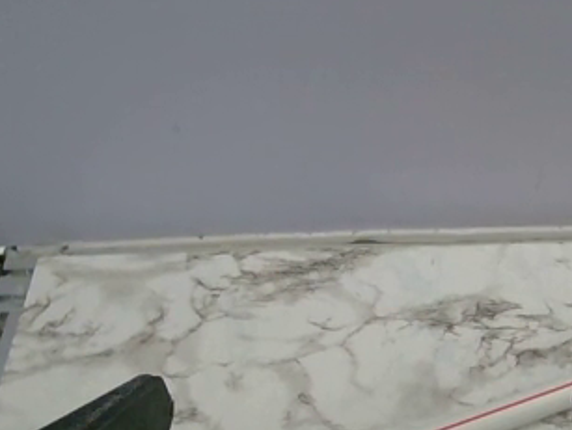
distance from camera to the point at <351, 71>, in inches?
22.2 in
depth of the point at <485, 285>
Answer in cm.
63.0 cm
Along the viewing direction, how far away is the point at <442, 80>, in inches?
22.1 in
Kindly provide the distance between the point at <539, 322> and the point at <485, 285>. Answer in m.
0.059 m
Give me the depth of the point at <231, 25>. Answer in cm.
54.5 cm
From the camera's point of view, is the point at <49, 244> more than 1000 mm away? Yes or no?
no
